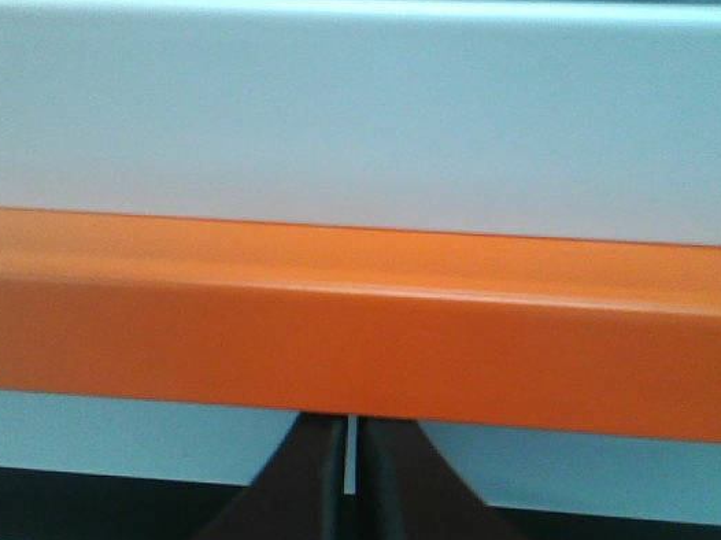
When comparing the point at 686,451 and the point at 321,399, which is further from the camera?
the point at 686,451

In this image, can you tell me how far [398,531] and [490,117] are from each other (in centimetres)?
6.0

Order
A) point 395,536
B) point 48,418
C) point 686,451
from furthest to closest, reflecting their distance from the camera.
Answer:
point 48,418, point 686,451, point 395,536

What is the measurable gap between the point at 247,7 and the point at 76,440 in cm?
11.1

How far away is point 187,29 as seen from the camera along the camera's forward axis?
3.99 inches

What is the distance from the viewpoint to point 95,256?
0.094 metres

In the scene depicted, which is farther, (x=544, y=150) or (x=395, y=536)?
(x=544, y=150)

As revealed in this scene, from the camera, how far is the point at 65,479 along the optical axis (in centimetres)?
16.0

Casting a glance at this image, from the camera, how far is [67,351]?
95 mm

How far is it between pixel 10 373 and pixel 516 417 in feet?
0.236

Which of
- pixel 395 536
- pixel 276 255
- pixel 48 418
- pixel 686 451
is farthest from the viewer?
pixel 48 418

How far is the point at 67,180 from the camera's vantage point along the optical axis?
0.357 ft

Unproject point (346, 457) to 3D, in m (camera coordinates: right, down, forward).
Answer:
(-0.002, 0.029, 0.107)

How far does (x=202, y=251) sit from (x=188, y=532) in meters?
0.088

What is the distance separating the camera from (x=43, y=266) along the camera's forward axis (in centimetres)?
9.3

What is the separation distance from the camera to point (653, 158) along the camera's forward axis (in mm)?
101

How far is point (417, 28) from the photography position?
0.098 meters

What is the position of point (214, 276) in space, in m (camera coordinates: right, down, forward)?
(-0.020, 0.001, 0.090)

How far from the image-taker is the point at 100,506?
0.157 meters

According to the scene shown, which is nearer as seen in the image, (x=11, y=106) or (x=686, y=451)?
(x=11, y=106)

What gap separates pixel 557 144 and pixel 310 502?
2.45 inches

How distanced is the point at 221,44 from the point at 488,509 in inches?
2.94

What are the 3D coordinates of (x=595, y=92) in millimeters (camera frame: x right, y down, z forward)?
(34, -26, 99)
